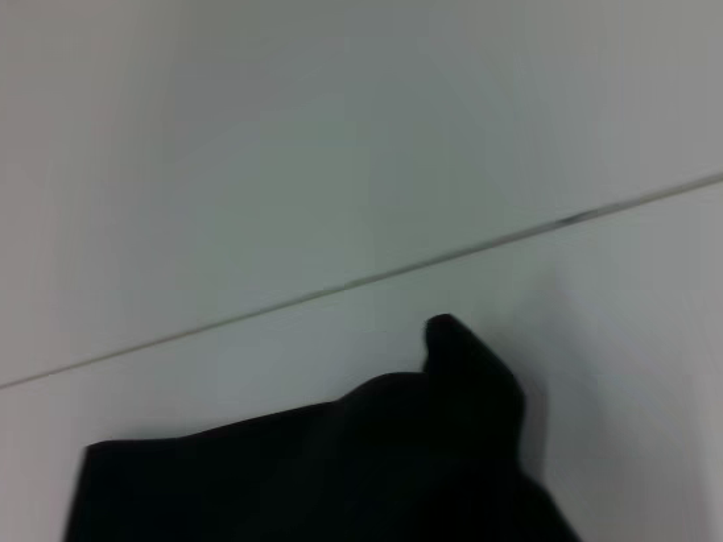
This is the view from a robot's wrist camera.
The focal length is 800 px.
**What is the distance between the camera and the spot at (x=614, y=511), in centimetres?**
28.1 centimetres

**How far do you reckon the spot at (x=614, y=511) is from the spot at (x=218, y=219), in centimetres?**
28.7 centimetres

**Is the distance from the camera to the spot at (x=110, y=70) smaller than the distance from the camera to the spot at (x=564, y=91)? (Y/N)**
N

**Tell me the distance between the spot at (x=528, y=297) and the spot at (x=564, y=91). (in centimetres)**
10.3 centimetres

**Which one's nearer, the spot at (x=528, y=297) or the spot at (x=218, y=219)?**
the spot at (x=528, y=297)

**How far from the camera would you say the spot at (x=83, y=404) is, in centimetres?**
47.6 centimetres

